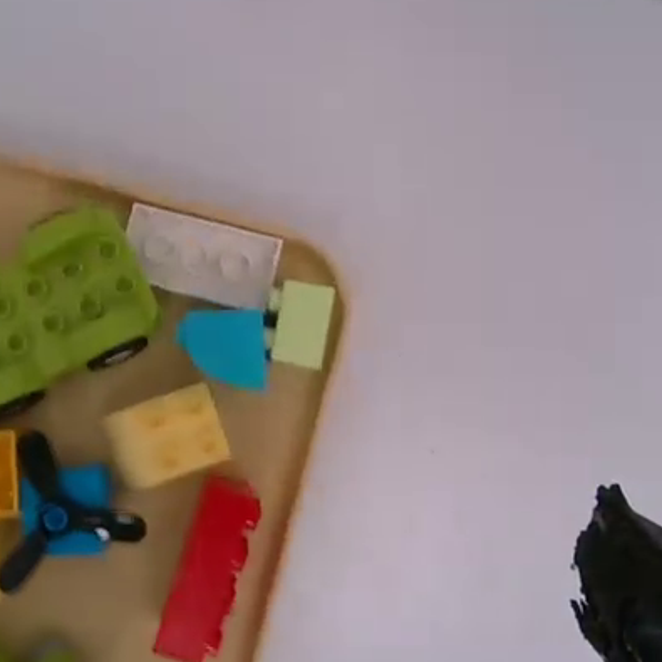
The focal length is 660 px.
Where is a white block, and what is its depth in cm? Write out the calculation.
Position in the image: (223, 263)
Edges: (129, 240), (273, 277)
Apparent size = √((273 − 129)² + (277 − 240)²) = 149 px
Real size ≈ 6.2 cm
Distance from the camera = focal length × real size / apparent size = 660 × 6.2 / 149 = 27.5 cm
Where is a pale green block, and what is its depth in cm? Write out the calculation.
Position in the image: (300, 339)
Edges: (296, 364), (309, 283)
Apparent size = √((309 − 296)² + (364 − 283)²) = 82 px
Real size ≈ 3.2 cm
Distance from the camera = focal length × real size / apparent size = 660 × 3.2 / 82 = 25.8 cm
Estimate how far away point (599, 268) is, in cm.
28.8
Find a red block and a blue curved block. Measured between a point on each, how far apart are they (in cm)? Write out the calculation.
Red block: pixel (230, 510), depth ≈ 24.8 cm
Blue curved block: pixel (223, 342), depth ≈ 25.2 cm
Offset across the image ≈ 6.4 cm
Depth offset = 25.2 − 24.8 = 0.4 cm
Straight-line distance = √(offset across the image² + depth offset²) = √(6.4² + 0.4²) = 6.4 cm
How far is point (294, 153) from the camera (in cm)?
29.5
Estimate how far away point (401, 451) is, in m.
0.281
